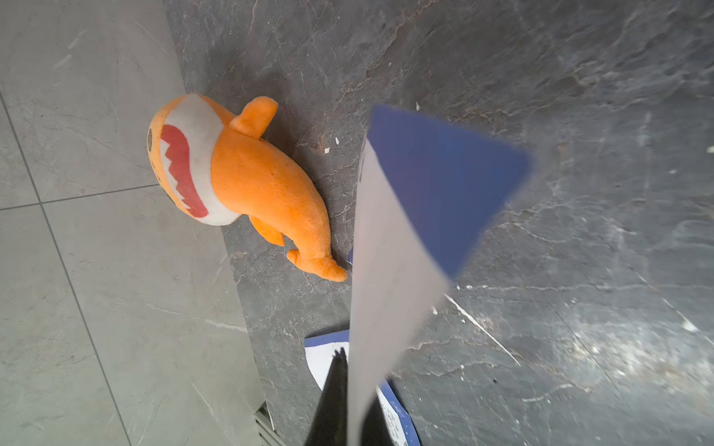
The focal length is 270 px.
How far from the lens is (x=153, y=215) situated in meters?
0.40

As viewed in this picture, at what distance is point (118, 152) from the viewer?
367 mm

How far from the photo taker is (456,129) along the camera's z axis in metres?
0.15

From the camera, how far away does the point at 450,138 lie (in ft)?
0.50

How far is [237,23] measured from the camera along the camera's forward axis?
252 millimetres

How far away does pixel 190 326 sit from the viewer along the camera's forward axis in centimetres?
44.3

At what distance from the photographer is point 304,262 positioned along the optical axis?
240 millimetres

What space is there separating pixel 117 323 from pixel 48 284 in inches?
3.57

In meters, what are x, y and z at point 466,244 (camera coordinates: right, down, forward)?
(0.066, 0.012, 0.165)

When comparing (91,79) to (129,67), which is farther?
(129,67)

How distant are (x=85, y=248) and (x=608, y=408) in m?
0.53

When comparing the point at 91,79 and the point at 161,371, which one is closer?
the point at 91,79

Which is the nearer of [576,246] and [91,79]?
[576,246]

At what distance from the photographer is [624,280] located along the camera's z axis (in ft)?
0.41

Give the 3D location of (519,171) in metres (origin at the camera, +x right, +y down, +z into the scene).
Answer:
(0.081, -0.024, 0.137)

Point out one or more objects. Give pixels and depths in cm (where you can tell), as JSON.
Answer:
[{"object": "letter paper", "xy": [385, 272]}, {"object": "orange shark plush", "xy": [247, 185], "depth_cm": 21.0}]

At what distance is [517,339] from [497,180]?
88 mm

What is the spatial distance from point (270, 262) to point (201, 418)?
346 mm
